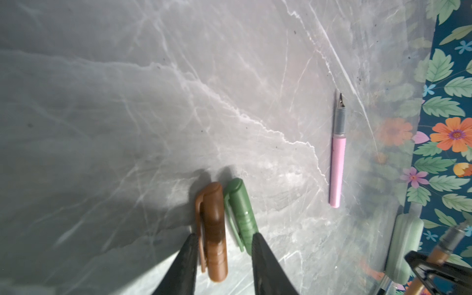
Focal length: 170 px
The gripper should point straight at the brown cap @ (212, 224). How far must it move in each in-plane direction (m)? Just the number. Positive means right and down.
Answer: [-0.007, -0.009]
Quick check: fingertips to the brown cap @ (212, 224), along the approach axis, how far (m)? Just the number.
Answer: 0.005
